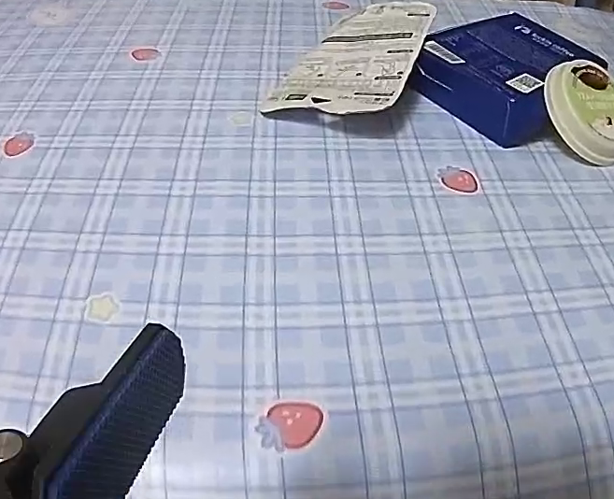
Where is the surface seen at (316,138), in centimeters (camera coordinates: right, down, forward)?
(0.6, -7.9, 40.7)

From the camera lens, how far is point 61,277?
30.5 cm

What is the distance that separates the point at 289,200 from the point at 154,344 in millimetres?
256

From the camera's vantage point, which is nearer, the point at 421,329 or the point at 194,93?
the point at 421,329

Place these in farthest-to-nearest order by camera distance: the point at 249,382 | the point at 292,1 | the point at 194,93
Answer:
the point at 292,1 > the point at 194,93 > the point at 249,382

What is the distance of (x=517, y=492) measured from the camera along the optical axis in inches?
9.16

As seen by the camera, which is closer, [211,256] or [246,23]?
[211,256]

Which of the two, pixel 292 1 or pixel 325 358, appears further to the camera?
pixel 292 1

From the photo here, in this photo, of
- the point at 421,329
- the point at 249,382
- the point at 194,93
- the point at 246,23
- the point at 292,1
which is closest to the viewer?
the point at 249,382

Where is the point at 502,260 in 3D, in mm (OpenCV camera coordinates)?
(114, 8, 325)

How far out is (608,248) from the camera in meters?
0.333

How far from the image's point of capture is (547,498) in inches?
9.11

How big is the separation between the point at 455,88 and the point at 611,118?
0.413 feet

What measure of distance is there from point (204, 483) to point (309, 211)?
0.179m

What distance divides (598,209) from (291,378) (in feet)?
0.793

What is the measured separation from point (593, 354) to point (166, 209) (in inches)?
10.26

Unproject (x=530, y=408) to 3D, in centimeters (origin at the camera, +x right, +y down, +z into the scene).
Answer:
(10.3, 7.9, 25.3)

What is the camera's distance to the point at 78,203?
0.349 metres

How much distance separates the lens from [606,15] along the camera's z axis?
2.105ft

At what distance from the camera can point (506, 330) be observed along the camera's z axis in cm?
28.9

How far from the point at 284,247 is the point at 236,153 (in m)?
0.095

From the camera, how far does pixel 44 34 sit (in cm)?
52.8

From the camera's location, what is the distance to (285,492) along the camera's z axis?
23.3 cm
